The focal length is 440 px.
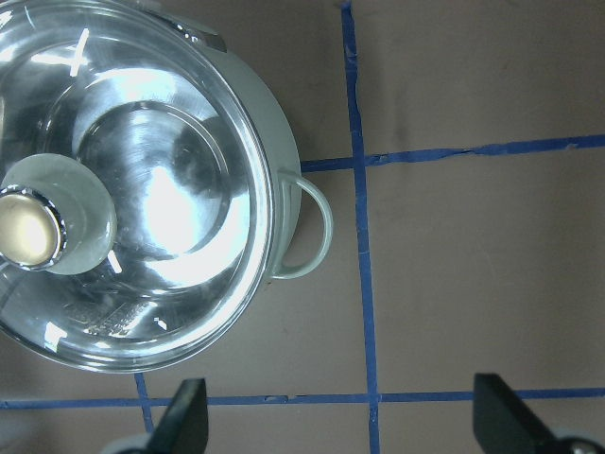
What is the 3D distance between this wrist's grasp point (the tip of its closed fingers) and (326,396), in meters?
0.306

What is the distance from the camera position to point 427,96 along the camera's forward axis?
14.29 inches

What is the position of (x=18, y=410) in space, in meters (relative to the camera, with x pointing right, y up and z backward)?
(-0.329, -0.212, -0.491)

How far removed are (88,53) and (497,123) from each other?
31.2cm

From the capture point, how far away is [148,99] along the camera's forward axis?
1.062ft

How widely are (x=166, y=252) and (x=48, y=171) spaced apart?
0.455ft

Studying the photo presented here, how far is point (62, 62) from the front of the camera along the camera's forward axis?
0.960 ft

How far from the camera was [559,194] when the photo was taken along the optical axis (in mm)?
371

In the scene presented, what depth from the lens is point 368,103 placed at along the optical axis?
0.369 meters

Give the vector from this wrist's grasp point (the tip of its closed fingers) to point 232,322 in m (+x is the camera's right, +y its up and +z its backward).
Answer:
(-0.060, -0.004, -0.125)

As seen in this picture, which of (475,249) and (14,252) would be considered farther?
(475,249)

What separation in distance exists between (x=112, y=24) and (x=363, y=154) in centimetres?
21.3

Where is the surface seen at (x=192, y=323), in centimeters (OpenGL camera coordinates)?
(-7.9, -6.7, -29.6)

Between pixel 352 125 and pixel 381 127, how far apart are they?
0.025 metres

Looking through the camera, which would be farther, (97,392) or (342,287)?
(97,392)

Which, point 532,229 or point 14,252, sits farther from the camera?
point 532,229

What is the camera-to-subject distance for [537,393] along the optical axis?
1.370ft

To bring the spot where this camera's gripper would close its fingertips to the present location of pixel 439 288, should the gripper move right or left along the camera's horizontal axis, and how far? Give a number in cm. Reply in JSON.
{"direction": "right", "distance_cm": 11.0}

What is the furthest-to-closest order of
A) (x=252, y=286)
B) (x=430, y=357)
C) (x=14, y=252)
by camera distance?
(x=430, y=357) → (x=252, y=286) → (x=14, y=252)

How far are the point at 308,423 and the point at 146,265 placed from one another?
23.7cm

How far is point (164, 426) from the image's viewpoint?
0.114m

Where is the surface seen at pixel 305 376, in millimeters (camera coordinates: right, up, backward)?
(-2, -154, -440)

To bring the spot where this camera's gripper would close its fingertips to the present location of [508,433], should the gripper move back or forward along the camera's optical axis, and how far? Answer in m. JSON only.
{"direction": "back", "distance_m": 0.039}

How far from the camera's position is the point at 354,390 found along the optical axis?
1.436 ft

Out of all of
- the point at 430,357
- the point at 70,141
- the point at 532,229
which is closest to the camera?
the point at 70,141

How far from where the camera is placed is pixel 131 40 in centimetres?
26.1

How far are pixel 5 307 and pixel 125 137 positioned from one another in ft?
0.489
